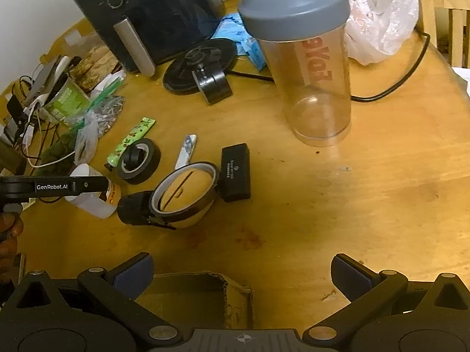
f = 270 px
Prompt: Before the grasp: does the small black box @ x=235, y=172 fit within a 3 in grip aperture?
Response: yep

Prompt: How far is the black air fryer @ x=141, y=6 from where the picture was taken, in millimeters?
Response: 403 mm

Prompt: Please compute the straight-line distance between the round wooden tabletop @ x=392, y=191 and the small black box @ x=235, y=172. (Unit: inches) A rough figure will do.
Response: 7 in

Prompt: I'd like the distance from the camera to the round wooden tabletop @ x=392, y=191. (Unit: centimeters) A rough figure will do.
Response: 25 cm

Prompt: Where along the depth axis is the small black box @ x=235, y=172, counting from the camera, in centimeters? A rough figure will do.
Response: 31 cm

